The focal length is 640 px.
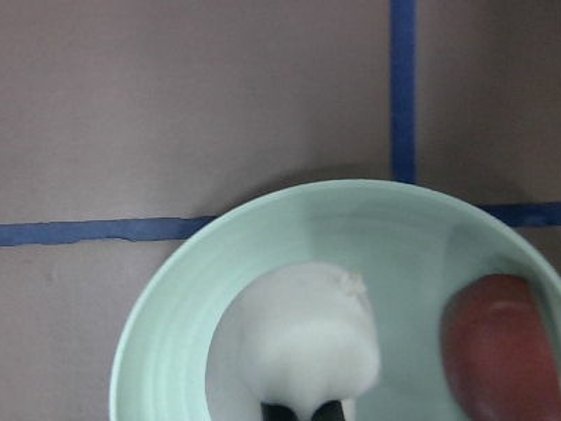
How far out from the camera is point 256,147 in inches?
10.72

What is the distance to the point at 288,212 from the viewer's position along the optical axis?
25.9 centimetres

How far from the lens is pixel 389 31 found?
26.1 centimetres

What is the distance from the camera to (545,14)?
0.26 m

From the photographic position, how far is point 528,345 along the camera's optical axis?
23.9cm

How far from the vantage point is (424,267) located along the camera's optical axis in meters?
0.27

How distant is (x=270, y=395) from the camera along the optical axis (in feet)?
0.53

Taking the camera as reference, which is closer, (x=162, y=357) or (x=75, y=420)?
(x=162, y=357)

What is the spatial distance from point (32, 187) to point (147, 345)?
0.09 metres

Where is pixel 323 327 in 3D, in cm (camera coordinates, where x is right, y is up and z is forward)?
(1.1, -3.1, 16.8)

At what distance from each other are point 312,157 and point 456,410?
128 mm

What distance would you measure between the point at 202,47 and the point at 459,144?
4.45 inches

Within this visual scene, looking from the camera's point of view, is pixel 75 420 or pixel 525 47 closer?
pixel 525 47

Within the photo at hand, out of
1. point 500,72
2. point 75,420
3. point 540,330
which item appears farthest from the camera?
point 75,420

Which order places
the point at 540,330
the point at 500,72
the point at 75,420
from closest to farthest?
the point at 540,330, the point at 500,72, the point at 75,420

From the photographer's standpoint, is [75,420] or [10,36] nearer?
[10,36]

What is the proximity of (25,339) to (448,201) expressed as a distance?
7.82 inches

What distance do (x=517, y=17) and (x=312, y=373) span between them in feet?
0.57

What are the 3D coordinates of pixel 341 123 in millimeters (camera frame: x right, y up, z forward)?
(25, 36, 269)

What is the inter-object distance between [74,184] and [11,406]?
0.11 meters

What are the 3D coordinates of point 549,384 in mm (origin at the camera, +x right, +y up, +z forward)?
(98, -64, 240)

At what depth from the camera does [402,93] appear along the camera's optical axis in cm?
26.5

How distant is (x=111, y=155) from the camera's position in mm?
276
